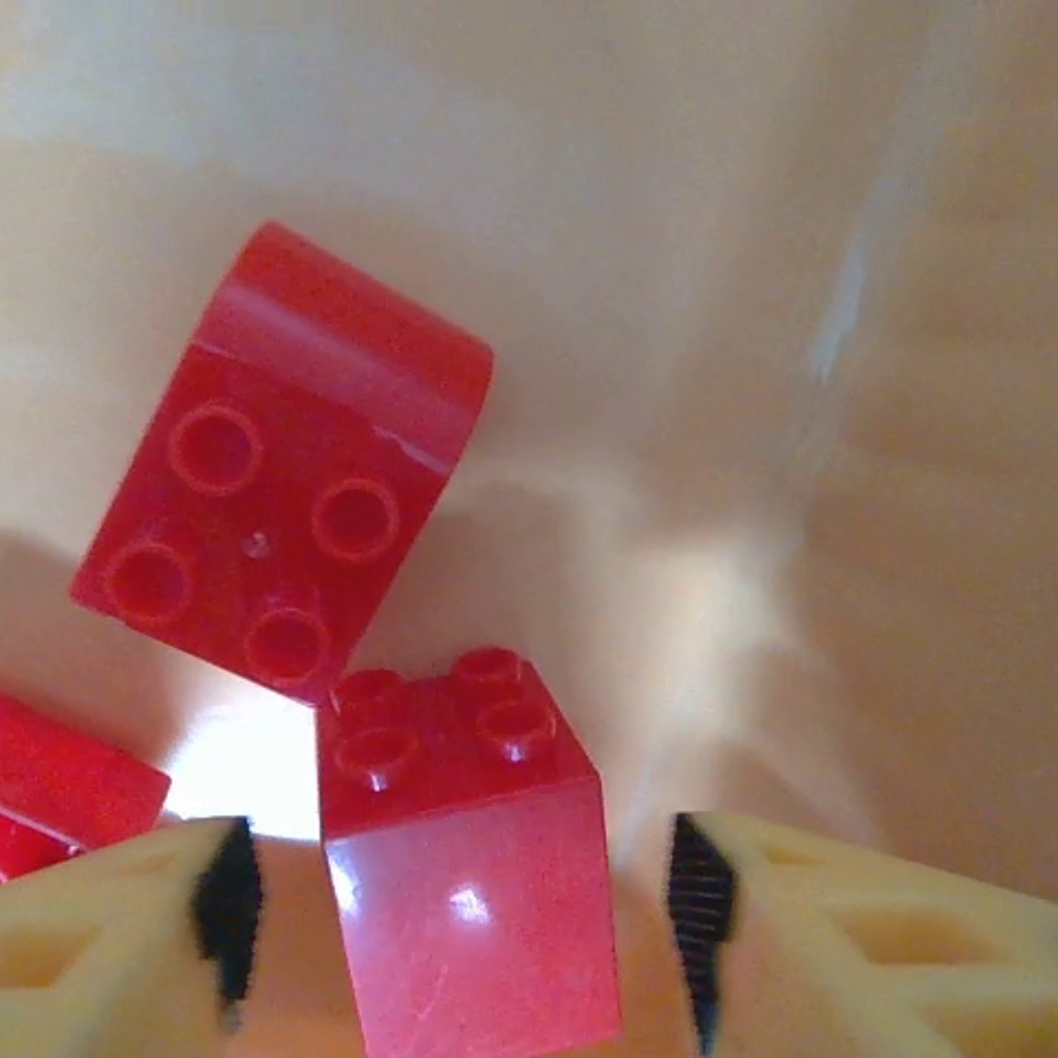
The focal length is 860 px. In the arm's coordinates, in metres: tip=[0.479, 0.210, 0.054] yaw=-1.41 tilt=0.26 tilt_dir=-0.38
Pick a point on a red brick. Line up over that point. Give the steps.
Red brick: at (461, 882)
Going straight down, the gripper lands at: (463, 842)
Offset right in the image: about 0.000 m
Offset up in the image: about -0.005 m
Image right, in the arm's axes = (cos(yaw), sin(yaw)) = (cos(-1.41), sin(-1.41)) = (0.160, -0.987)
Image up, in the arm's axes = (-sin(yaw), cos(yaw)) = (0.987, 0.160)
Move = offset right * image right + offset up * image up = 0.000 * (0.160, -0.987) + (-0.005) * (0.987, 0.160) = (-0.005, -0.001) m
Target = tip + move = (0.479, 0.210) + (-0.005, -0.001) = (0.474, 0.209) m
Length of the move = sqrt((-0.005)^2 + (-0.001)^2) = 0.005 m
Already lined up (within 0.02 m)? 0.005 < 0.02, so yes
